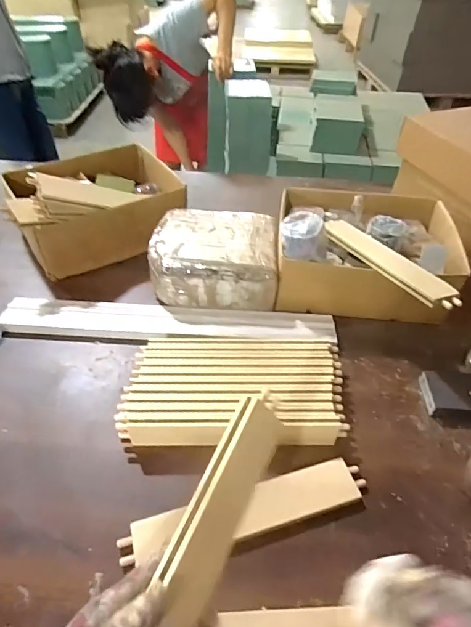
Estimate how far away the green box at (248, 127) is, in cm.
139.5
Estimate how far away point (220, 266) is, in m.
0.76
